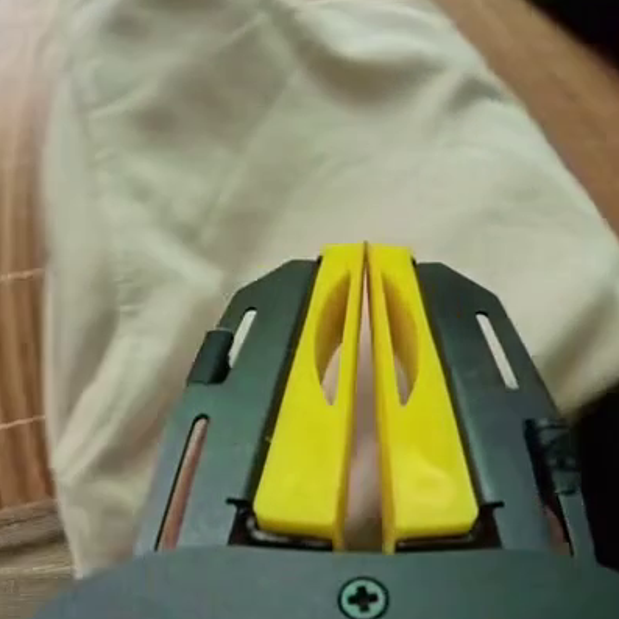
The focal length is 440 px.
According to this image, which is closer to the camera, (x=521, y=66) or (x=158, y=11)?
(x=158, y=11)

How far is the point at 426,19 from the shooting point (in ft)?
1.19

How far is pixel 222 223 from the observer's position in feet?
0.79

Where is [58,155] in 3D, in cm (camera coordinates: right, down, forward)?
(-13.4, -7.7, 20.3)

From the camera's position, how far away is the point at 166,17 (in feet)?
0.80

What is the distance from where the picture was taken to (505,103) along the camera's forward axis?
0.35m

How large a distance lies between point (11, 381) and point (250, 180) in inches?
7.05

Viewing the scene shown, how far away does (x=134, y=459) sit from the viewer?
0.17 metres

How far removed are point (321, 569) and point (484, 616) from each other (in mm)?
22

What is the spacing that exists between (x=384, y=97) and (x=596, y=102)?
54.7 centimetres

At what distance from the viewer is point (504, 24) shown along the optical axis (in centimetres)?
59.0

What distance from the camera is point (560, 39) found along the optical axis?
66.7 cm

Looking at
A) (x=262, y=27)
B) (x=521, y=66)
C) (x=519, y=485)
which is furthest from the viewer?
(x=521, y=66)

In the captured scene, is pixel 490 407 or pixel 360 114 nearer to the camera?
pixel 490 407

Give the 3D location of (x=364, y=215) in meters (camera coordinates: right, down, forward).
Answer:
(0.034, -0.059, 0.274)

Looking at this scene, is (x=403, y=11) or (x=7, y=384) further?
(x=403, y=11)

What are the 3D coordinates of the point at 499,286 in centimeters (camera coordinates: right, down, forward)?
(11.7, -1.3, 25.6)

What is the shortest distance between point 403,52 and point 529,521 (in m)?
0.37

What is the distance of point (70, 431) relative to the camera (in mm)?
175

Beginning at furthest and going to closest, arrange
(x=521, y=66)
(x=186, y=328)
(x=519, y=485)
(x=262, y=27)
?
(x=521, y=66) > (x=262, y=27) > (x=186, y=328) > (x=519, y=485)

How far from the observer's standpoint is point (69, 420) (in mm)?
177

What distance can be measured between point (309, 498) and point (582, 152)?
60.8 centimetres

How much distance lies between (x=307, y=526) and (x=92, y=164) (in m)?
0.21
